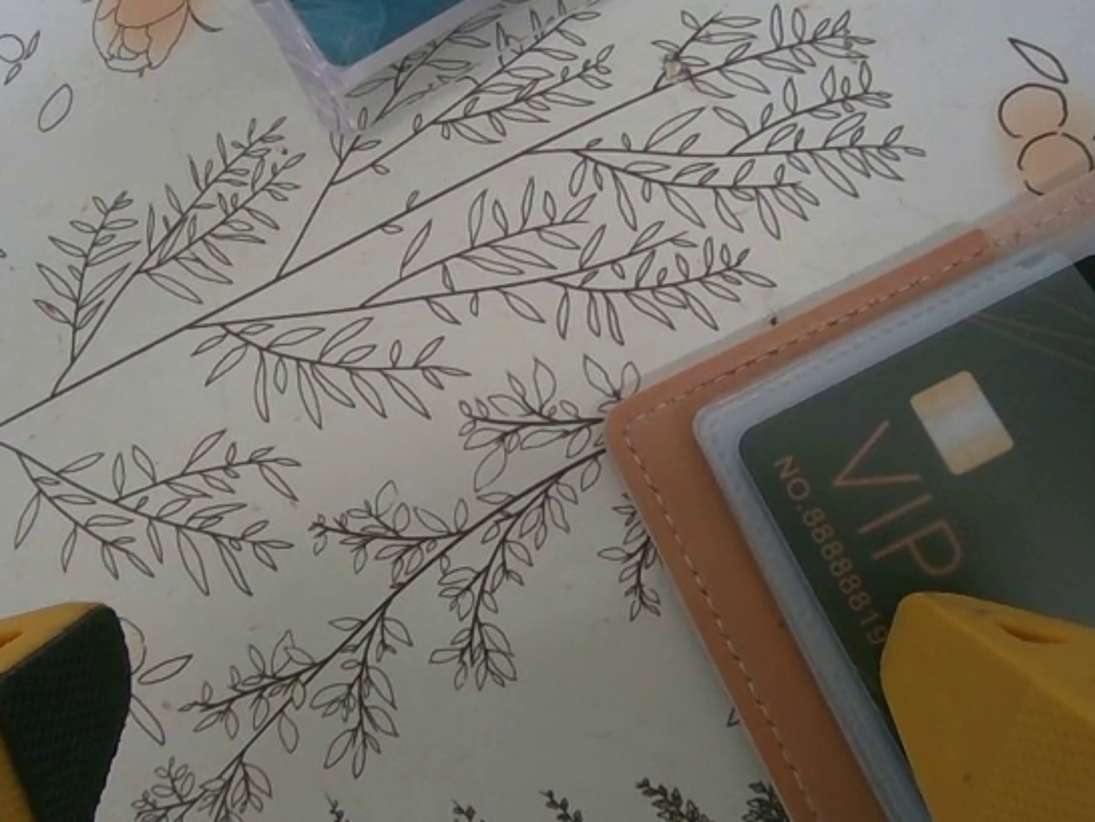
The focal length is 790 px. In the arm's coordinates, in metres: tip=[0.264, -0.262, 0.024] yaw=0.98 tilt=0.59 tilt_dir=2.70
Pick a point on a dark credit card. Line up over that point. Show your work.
Dark credit card: pixel (967, 465)
Spot straight below the gripper: (517, 609)
Offset right in the image ≈ 0.057 m
Offset up in the image ≈ 0.019 m
Image right, in the arm's axes = (cos(yaw), sin(yaw)) = (cos(0.98), sin(0.98)) = (0.557, 0.830)
Image up, in the arm's axes = (-sin(yaw), cos(yaw)) = (-0.830, 0.557)
Move = offset right × image right + offset up × image up = 0.057 × (0.557, 0.830) + 0.019 × (-0.830, 0.557) = (0.016, 0.058) m
Goal = tip + move = (0.264, -0.262) + (0.016, 0.058) = (0.280, -0.204) m
Distance to move = √(0.016² + 0.058²) = 0.060 m
Lined up before the move (within 0.02 m)? 0.060 ≥ 0.02, so no
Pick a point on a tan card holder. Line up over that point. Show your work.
Tan card holder: pixel (730, 603)
Spot straight below the gripper: (517, 609)
Offset right in the image ≈ 0.028 m
Offset up in the image ≈ 0.001 m
Image right, in the arm's axes = (cos(yaw), sin(yaw)) = (cos(0.98), sin(0.98)) = (0.557, 0.830)
Image up, in the arm's axes = (-sin(yaw), cos(yaw)) = (-0.830, 0.557)
Move = offset right × image right + offset up × image up = 0.028 × (0.557, 0.830) + 0.001 × (-0.830, 0.557) = (0.015, 0.024) m
Goal = tip + move = (0.264, -0.262) + (0.015, 0.024) = (0.279, -0.238) m
Distance to move = √(0.015² + 0.024²) = 0.028 m
Lined up before the move (within 0.02 m)? 0.028 ≥ 0.02, so no
